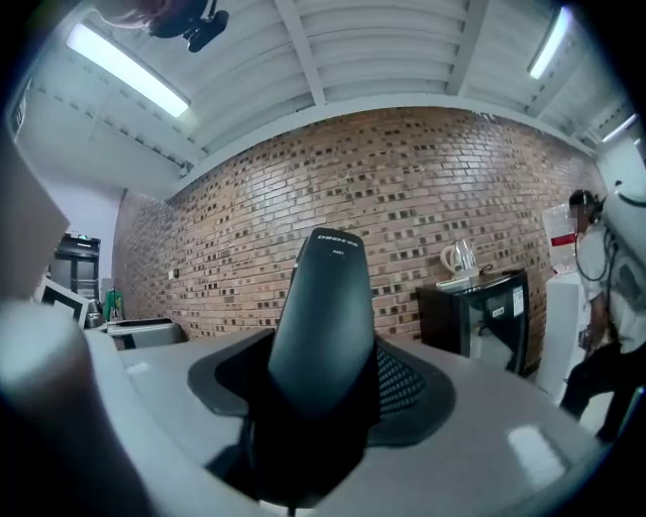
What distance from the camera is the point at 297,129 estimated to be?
1129 millimetres

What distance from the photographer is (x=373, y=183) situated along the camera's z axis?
872 millimetres

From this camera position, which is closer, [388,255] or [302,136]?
[388,255]

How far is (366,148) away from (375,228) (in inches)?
23.34

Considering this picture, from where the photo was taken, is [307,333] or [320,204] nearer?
[307,333]

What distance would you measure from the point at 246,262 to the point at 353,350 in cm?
114.9

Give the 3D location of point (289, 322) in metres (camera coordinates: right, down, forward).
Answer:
(-0.021, 0.040, 0.085)

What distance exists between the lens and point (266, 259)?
3.348 ft

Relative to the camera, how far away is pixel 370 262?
0.821 m

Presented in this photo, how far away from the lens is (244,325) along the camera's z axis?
999 millimetres

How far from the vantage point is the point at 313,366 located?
7.3cm

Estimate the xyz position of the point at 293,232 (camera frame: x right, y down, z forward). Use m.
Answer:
(-0.202, -0.145, 0.986)

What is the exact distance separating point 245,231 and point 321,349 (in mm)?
1218

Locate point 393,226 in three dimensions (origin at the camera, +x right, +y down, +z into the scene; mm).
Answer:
(390, -158, 809)

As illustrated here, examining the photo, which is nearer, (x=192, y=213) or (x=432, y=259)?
(x=432, y=259)

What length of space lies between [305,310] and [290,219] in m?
0.982

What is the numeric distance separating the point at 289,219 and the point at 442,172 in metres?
1.062

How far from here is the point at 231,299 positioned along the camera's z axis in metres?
1.059

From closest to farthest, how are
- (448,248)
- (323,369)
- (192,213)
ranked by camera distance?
(323,369), (448,248), (192,213)

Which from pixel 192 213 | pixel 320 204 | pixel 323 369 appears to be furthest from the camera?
pixel 192 213

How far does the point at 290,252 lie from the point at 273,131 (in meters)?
1.243

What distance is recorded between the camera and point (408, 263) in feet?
2.507

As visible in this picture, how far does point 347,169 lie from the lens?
0.934 meters
